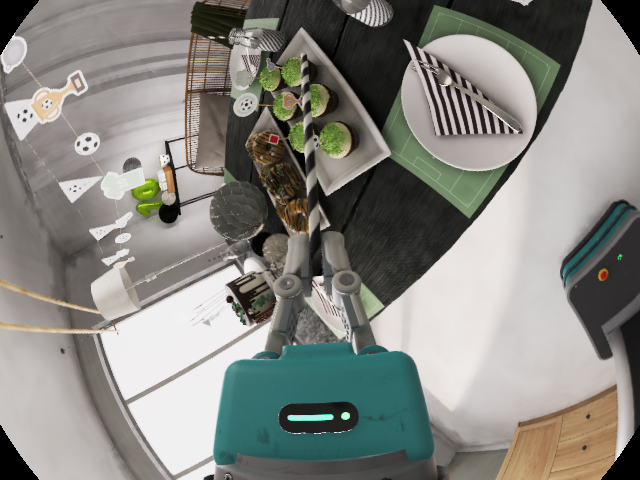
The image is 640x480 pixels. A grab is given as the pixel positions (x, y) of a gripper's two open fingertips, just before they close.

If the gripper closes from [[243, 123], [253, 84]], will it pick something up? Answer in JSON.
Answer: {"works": true}

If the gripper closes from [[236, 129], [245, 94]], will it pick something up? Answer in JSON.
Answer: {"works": false, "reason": "misses"}

